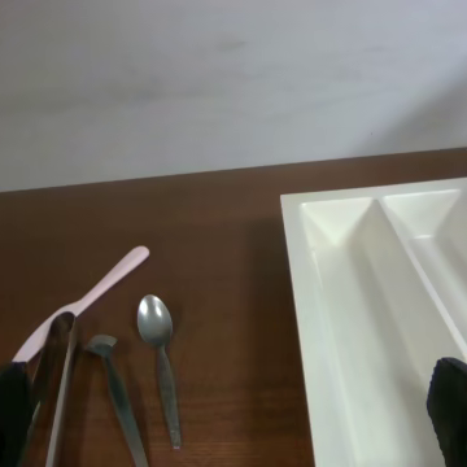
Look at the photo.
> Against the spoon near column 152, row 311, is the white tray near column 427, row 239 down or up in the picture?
up
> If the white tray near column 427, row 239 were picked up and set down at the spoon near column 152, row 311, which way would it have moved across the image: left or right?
left
